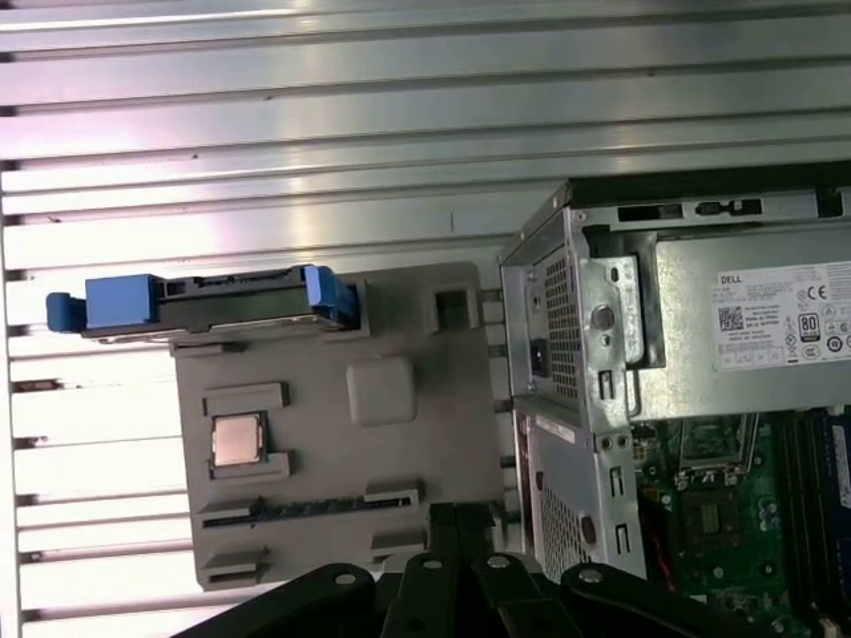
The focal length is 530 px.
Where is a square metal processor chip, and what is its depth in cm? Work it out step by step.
Position in the image: (237, 432)
Endpoints: (211, 441), (262, 438)
Span in the image = sqrt((262 - 211)^2 + (441 - 438)^2) = 51 px
Real span ≈ 3.4 cm
Depth = focal length * real span / span in the image = 530 * 3.4 / 51 = 35.3 cm
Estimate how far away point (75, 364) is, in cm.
37.4
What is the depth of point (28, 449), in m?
0.37
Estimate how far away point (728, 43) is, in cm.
39.5
